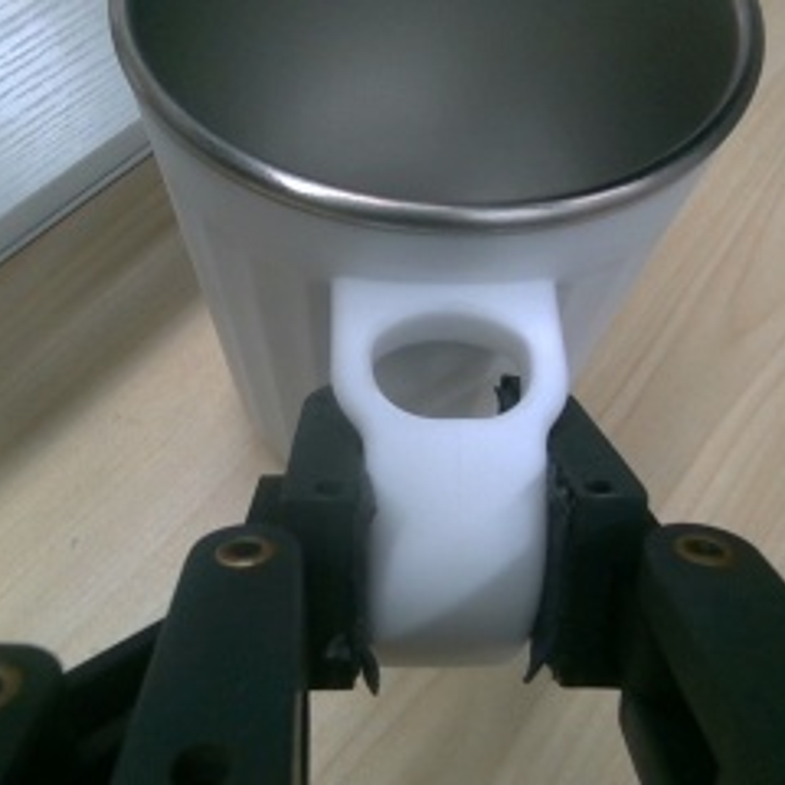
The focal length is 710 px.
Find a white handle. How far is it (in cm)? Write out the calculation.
Location: (456, 574)
Edges: (449, 286), (449, 662)
Size in the image = 662 - 286 = 376 px
True size ~ 4.4 cm
Distance = focal length * true size / size in the image = 710 * 4.4 / 376 = 8.3 cm
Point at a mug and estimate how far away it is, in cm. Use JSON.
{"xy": [417, 217], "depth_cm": 7.9}
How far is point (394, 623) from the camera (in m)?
0.078
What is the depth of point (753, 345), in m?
0.195
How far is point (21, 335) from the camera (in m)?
0.185
